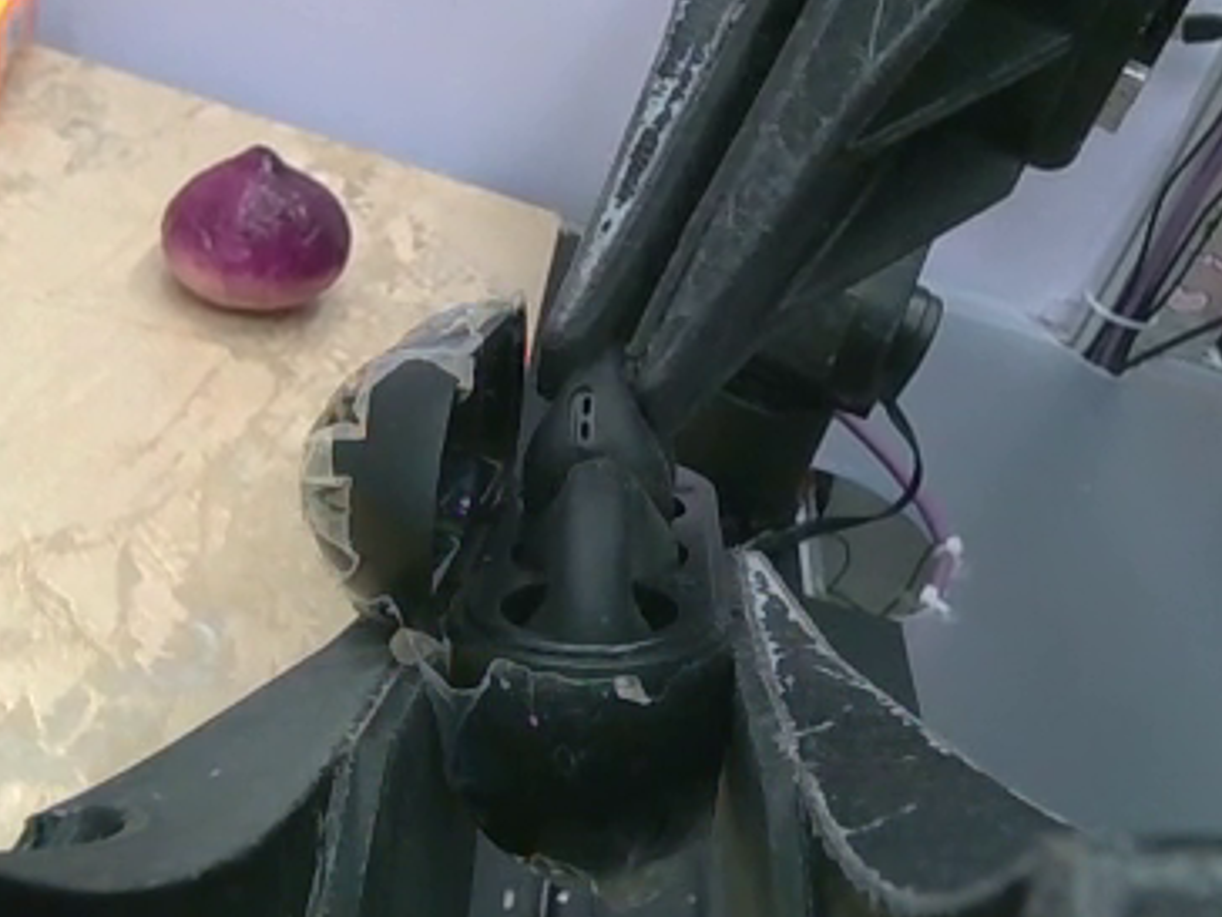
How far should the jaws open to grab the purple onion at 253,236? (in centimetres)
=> 6.6 cm
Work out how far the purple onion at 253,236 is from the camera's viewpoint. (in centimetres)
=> 52.0 cm
